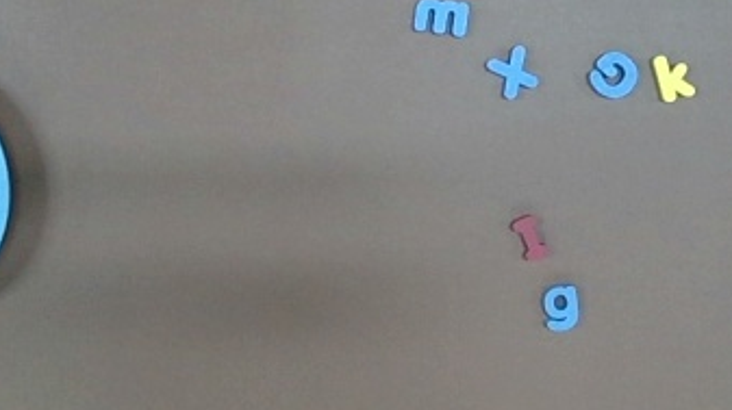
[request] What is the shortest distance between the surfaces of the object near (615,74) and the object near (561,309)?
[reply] 5.4 in.
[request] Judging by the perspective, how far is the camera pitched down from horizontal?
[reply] 80 deg.
